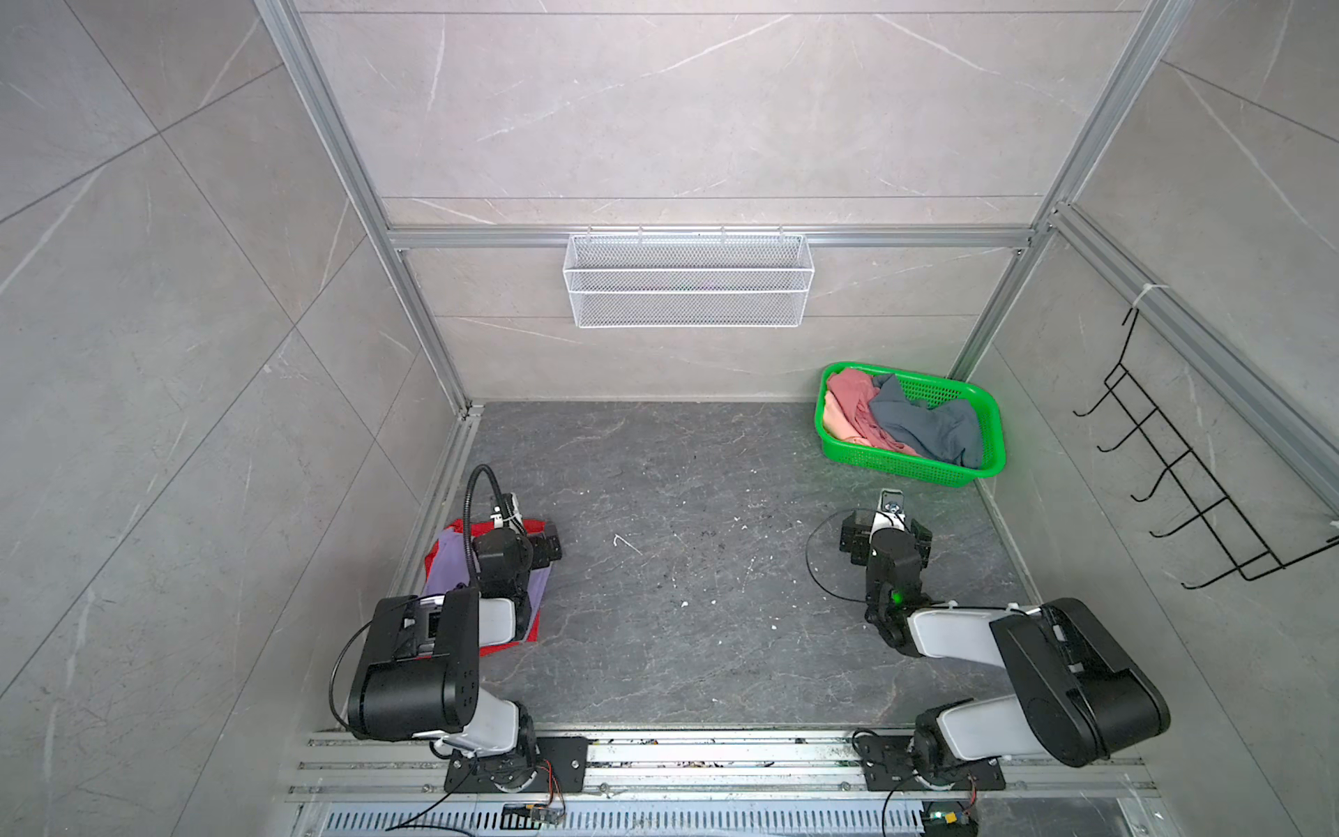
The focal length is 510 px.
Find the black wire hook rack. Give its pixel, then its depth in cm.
(1133, 397), 76.3 cm
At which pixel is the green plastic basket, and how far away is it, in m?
(919, 388), 1.159 m
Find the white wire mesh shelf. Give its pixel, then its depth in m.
(601, 286), 0.895 m
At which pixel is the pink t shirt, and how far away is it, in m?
(849, 414), 1.059 m
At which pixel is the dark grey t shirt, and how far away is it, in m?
(949, 432), 1.080 m
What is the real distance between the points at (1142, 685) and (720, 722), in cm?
53.7
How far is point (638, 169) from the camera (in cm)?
85.2
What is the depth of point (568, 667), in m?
0.844
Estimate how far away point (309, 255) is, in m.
0.778
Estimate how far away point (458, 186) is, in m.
0.877
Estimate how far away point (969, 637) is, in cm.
56.8
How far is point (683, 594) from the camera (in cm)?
92.3
